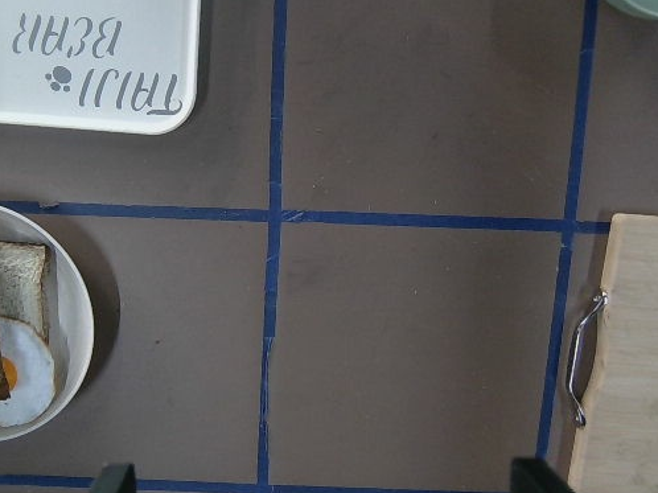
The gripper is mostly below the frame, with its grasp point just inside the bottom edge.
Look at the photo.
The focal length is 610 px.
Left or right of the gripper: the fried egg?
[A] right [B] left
B
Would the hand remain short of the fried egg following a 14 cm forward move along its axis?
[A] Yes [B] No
A
